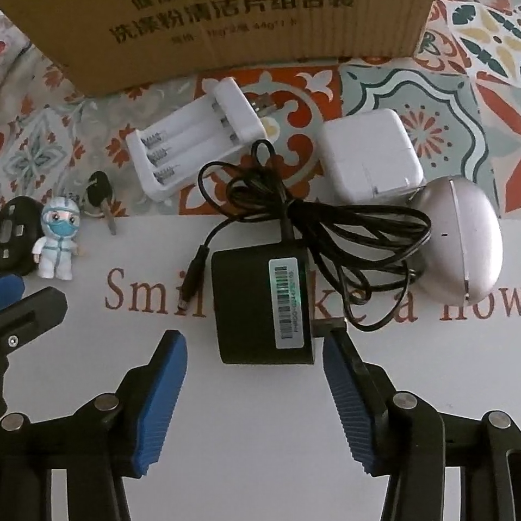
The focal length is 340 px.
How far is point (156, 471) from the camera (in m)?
0.161
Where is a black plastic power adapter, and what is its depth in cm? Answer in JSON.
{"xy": [261, 305], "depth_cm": 13.7}
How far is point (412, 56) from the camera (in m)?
0.178
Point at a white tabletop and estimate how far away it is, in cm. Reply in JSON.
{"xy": [520, 392], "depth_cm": 13.2}
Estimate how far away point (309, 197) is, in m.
0.173
